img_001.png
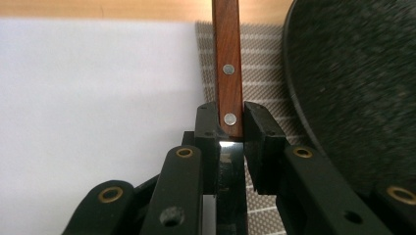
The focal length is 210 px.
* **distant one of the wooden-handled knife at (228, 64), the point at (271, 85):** The point at (271, 85)
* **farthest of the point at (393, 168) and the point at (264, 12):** The point at (264, 12)
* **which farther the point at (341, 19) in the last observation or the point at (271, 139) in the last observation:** The point at (341, 19) in the last observation
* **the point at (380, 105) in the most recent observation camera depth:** 0.144 m
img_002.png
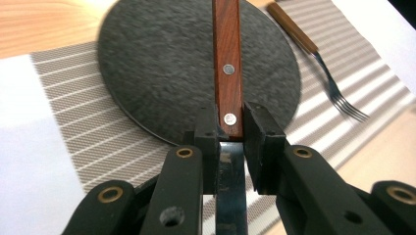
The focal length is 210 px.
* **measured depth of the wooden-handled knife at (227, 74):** 0.099 m
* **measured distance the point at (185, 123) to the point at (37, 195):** 0.117 m
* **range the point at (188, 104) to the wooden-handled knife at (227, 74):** 0.104 m
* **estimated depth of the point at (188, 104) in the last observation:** 0.199 m
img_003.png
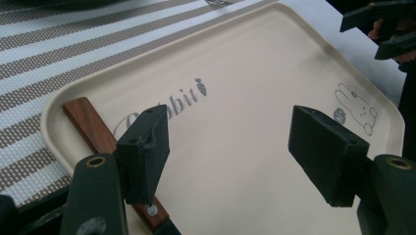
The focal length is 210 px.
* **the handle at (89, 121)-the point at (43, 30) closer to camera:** The handle at (89, 121)
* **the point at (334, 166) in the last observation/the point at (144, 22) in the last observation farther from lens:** The point at (144, 22) in the last observation
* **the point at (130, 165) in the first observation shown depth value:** 0.112 m
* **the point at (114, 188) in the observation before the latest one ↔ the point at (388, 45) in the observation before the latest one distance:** 0.485 m
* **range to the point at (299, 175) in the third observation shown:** 0.200 m
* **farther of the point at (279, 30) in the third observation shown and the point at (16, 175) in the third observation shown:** The point at (279, 30) in the third observation shown
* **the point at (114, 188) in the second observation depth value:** 0.060 m
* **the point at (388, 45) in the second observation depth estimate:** 0.371 m
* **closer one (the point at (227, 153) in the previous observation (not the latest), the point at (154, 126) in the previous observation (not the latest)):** The point at (227, 153) in the previous observation (not the latest)
